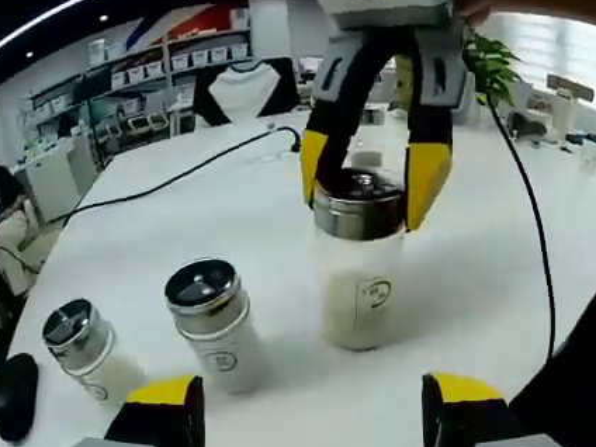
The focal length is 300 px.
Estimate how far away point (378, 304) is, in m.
0.181
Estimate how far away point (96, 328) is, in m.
0.133
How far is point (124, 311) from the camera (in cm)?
25.2
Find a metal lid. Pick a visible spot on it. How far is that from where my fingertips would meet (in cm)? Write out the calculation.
Where the fingertips would meet: pixel (310, 362), depth: about 12.4 cm
Metal lid: pixel (357, 205), depth: about 14.2 cm
Forward = object depth - fingertip depth = 14.2 - 12.4 = 1.8 cm
Right of the fingertips: about 2.3 cm
Down from the fingertips: about -7.1 cm
Straight-line distance = sqrt(forward^2 + right^2 + down^2) = sqrt(1.8^2 + 2.3^2 + (-7.1)^2) = 7.7 cm
